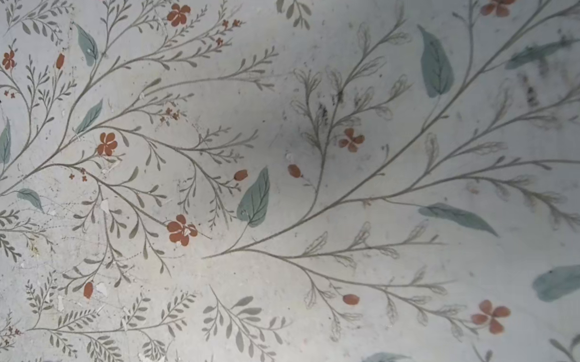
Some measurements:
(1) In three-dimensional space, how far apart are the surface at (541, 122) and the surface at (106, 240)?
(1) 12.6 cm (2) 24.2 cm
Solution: (2) 24.2 cm
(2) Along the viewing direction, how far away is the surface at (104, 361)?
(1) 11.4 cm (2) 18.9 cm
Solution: (2) 18.9 cm
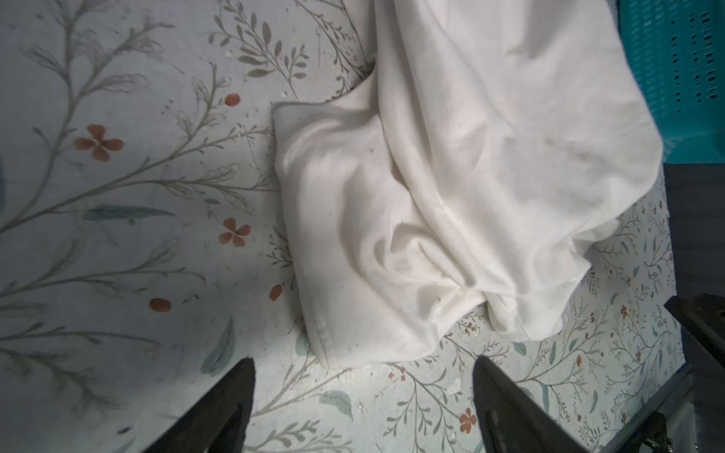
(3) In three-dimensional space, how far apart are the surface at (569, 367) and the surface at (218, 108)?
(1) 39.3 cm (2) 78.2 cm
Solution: (1) 39.3 cm
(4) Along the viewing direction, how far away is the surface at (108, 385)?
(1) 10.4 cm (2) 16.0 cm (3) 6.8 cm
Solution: (1) 10.4 cm
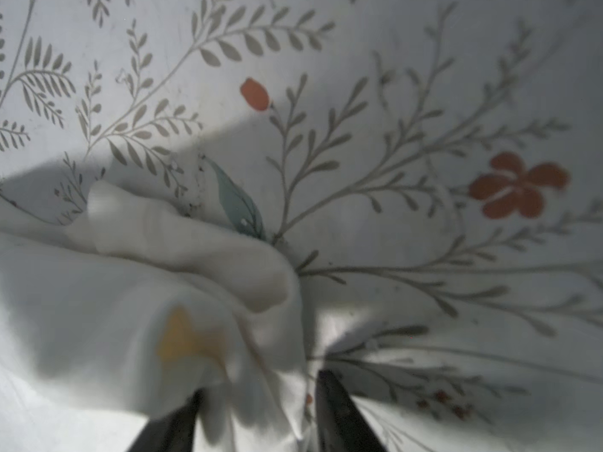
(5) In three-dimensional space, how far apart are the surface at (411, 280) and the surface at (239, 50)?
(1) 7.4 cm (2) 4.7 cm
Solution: (1) 7.4 cm
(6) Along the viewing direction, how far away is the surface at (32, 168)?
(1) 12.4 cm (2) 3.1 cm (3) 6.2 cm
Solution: (1) 12.4 cm
